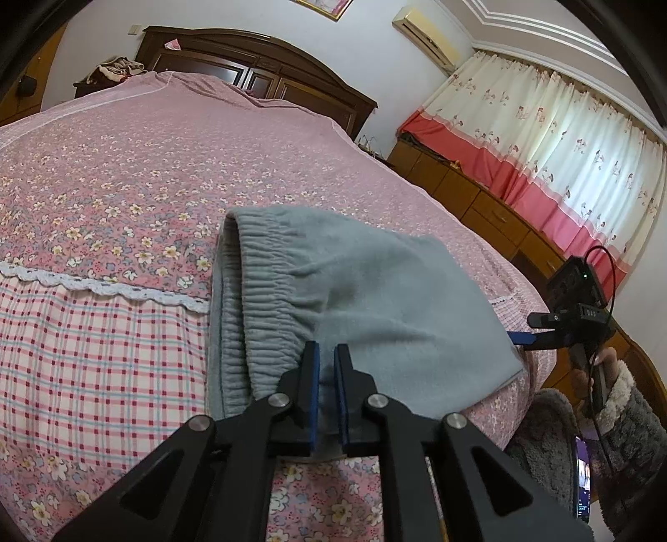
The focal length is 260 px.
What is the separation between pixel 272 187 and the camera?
299 mm

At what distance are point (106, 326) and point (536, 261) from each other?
2133 mm

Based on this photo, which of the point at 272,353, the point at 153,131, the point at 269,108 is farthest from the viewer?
the point at 269,108

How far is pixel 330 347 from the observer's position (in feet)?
0.391

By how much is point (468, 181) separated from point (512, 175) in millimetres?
474

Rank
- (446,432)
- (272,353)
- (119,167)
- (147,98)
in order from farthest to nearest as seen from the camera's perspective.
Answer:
(147,98)
(119,167)
(272,353)
(446,432)

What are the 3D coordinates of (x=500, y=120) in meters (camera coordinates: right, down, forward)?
(1.845, -1.678, 1.711)

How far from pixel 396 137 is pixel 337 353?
123.77 inches

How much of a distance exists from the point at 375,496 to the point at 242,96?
6.184ft

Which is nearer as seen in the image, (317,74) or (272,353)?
(272,353)

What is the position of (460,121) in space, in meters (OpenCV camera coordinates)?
(1.523, -1.773, 2.056)

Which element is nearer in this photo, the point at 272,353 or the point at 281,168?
the point at 272,353

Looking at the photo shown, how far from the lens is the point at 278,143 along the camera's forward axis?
0.524 meters

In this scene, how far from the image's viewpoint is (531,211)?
1.584m

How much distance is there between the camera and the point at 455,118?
82.34 inches

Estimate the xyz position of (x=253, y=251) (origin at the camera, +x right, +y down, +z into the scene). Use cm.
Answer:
(-3.4, -1.7, 12.7)

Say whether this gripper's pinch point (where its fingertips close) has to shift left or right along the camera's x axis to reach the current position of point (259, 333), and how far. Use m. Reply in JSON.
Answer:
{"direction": "left", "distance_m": 0.027}

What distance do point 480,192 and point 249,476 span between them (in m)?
2.408

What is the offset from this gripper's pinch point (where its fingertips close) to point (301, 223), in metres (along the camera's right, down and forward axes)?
(-0.011, -0.071, 0.021)

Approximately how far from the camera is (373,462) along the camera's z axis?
4.99 inches

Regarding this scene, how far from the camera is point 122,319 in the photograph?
107 millimetres

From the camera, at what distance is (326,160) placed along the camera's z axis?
22.97 inches

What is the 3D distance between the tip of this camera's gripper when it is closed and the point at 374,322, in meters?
0.033

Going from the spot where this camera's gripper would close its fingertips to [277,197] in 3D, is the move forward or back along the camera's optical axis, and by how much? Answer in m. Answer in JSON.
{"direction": "forward", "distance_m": 0.153}

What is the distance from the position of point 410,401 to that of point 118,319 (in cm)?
16.5

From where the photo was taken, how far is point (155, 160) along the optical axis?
0.223 m

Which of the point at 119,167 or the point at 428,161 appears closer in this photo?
the point at 119,167
